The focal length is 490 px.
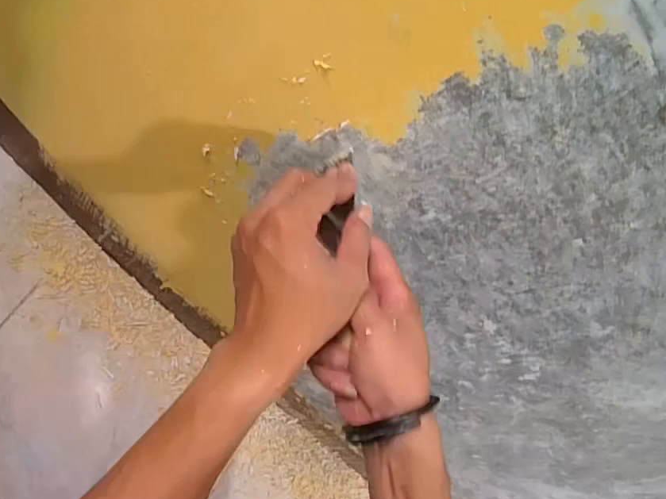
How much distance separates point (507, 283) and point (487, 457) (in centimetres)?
33.6

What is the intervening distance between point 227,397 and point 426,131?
0.208 m

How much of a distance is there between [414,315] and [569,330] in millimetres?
160

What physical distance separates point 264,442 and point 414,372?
51.8 centimetres

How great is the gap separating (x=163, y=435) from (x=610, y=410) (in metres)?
0.416

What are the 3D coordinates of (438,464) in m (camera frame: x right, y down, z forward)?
(0.073, 0.138, 0.294)

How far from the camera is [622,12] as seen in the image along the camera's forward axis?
0.202 metres

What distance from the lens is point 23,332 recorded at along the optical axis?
0.541m

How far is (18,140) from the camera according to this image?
549 millimetres

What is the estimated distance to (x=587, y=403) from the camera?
426 millimetres

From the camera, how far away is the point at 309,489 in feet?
2.506

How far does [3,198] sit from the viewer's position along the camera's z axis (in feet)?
1.830

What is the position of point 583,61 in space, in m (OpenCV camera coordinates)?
(0.143, -0.103, 0.233)

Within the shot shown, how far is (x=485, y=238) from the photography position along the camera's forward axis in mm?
353

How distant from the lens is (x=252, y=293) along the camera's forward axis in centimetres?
28.4

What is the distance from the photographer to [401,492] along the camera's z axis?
0.296 metres

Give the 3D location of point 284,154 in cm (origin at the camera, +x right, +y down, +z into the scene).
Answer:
(-3.8, -7.5, 38.1)
